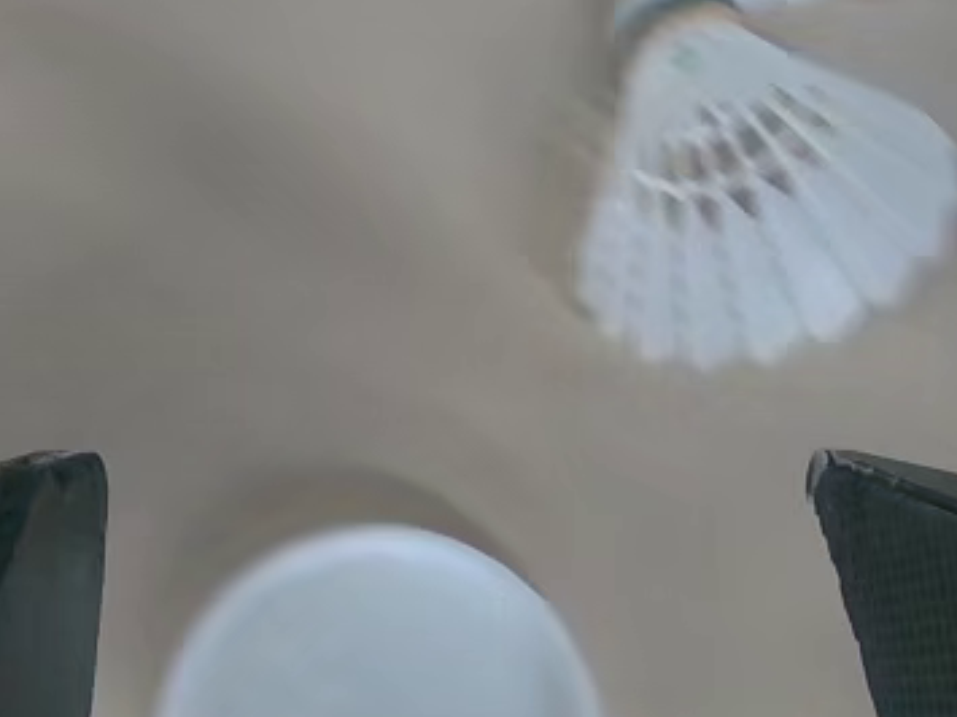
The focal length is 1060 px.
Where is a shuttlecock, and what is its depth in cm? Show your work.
Pixel: (777, 198)
Edges: (749, 359), (798, 56)
Apparent size = sqrt((798 - 749)**2 + (359 - 56)**2) = 307 px
True size ~ 6.2 cm
Depth = focal length * true size / apparent size = 1060 * 6.2 / 307 = 21.4 cm
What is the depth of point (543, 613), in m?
0.171
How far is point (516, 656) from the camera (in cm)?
17.0
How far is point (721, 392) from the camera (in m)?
0.195
